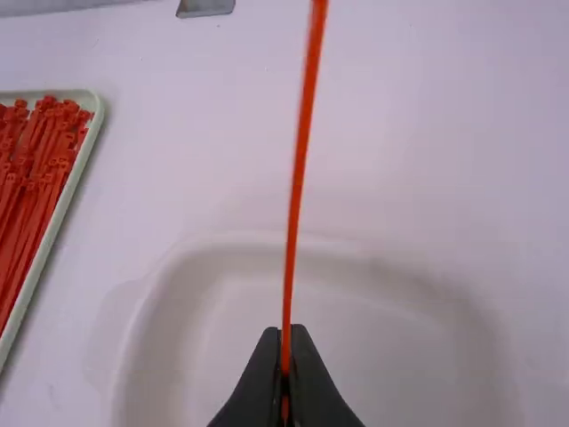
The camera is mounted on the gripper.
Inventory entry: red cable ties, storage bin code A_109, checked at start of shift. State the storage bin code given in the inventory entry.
The storage bin code is A_109.
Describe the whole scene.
A dark gripper at the bottom of the view holds a thin orange-red strip above a pale, shallow container with rounded corners. At the left, a light-coloured tray holds a pile of similar red strips. Both containers sit on a pale surface, and part of a small grey object shows at the top edge.
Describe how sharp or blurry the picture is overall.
Somewhat soft and blurry
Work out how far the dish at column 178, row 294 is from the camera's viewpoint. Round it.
approx. 21 cm
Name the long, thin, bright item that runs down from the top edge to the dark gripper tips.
An orange-red strip, likely a cable tie
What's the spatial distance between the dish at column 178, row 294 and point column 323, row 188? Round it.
approx. 12 cm
